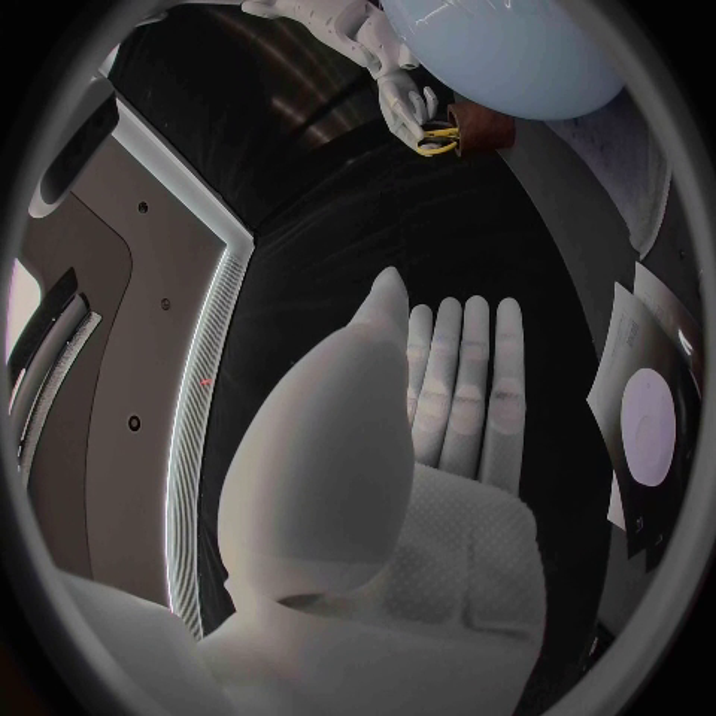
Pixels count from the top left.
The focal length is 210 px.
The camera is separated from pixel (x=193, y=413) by 103.0cm.
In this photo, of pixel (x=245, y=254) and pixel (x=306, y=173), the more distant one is pixel (x=245, y=254).
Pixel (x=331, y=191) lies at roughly 110.0cm from the camera.
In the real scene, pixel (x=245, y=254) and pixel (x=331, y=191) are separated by 85.6cm, point to point.
